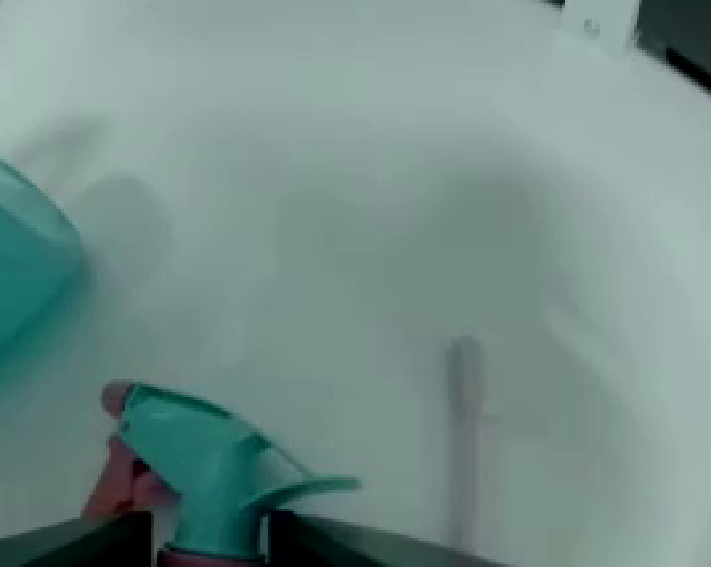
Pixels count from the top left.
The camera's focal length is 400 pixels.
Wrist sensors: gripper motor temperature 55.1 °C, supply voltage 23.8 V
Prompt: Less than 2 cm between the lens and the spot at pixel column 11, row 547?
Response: No.

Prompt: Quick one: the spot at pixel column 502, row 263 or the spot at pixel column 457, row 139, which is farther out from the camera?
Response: The spot at pixel column 457, row 139.

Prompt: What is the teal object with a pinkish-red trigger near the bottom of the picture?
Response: It is the trigger head of a spray bottle.

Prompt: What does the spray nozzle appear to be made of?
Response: Molded plastic

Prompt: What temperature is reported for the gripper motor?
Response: 55.1 °C

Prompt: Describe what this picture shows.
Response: A teal and pinkish-red spray bottle head sits between dark gripper fingers above a pale surface, with a thin pinkish stick-like object to the right and part of a teal object at the left edge.

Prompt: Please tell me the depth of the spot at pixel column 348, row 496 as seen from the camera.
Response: 11 cm.

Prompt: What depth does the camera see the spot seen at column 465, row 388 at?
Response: 13 cm.

